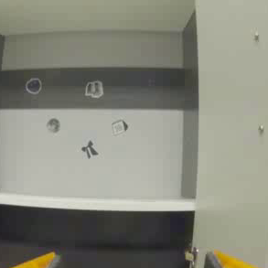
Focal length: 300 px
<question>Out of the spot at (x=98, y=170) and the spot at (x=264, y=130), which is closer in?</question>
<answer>The spot at (x=264, y=130)</answer>
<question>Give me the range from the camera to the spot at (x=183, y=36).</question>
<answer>724 millimetres</answer>
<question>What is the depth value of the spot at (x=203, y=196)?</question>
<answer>426 millimetres</answer>
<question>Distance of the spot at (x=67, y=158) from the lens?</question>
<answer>728 millimetres</answer>
